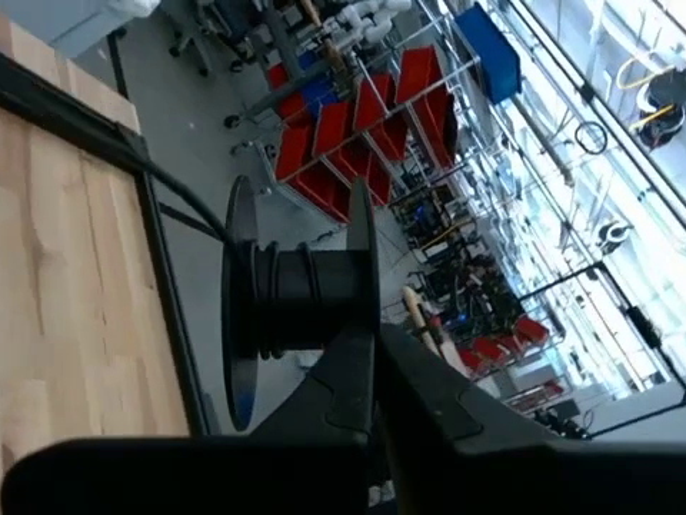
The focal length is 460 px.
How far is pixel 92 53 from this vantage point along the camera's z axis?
7.445ft

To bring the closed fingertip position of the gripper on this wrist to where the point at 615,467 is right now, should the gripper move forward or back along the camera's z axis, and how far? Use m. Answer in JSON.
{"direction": "back", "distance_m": 0.073}

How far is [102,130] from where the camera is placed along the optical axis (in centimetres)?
68.0

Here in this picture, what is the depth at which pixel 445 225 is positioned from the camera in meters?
4.73

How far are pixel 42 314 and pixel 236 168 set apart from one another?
2.91 meters

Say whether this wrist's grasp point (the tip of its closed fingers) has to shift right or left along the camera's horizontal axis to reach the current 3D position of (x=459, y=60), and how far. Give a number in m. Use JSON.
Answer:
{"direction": "right", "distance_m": 0.753}

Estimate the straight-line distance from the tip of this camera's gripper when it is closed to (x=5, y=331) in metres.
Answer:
0.45

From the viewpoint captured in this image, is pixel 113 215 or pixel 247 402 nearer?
pixel 247 402

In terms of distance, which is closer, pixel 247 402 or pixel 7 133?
pixel 247 402

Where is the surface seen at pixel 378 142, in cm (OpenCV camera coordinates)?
(24.3, -80.3, 324.8)

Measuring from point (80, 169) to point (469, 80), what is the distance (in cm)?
307.3

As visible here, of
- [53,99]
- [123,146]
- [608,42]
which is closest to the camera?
[53,99]

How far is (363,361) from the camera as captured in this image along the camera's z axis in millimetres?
81

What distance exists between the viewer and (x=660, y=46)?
3582 millimetres

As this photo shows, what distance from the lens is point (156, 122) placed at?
2.54 metres

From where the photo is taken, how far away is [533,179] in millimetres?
4503

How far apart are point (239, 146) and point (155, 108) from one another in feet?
2.91

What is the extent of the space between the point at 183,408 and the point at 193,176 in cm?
224.4

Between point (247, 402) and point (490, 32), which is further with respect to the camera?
point (490, 32)

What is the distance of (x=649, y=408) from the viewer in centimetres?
270.1

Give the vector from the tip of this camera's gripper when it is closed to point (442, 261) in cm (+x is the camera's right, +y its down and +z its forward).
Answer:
(98.8, 1.9, 457.6)

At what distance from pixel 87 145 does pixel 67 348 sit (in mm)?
318

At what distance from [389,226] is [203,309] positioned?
118.86 inches

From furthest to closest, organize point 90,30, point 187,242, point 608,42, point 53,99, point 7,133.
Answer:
point 608,42
point 187,242
point 90,30
point 53,99
point 7,133

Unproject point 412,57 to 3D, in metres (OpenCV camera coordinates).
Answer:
(0.456, -1.315, 3.064)

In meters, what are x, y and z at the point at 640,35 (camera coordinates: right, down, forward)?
(2.344, -1.749, 3.680)

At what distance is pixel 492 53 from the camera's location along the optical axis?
9.488ft
